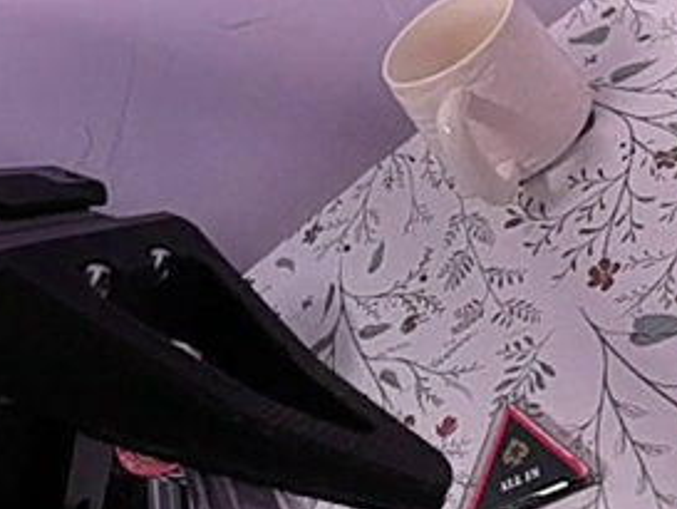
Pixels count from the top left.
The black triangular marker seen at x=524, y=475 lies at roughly 13 in from the camera.
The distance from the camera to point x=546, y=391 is 15 in.
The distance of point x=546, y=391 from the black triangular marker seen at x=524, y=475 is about 2 in.
